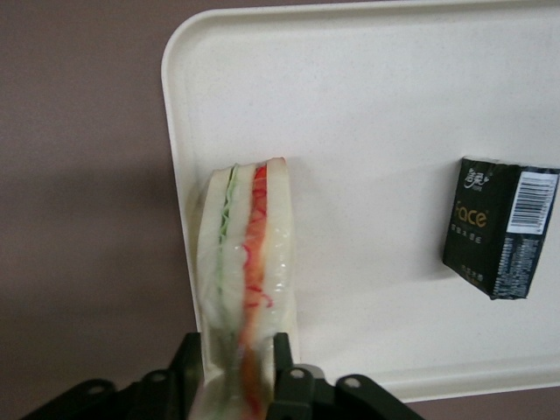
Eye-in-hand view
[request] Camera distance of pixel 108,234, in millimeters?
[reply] 219
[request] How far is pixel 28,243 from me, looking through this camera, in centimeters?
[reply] 21.7
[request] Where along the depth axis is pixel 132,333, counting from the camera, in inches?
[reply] 9.3
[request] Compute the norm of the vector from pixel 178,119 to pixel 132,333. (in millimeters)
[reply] 151
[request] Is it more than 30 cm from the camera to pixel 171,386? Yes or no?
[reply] No
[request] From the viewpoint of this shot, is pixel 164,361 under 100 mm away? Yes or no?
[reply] No
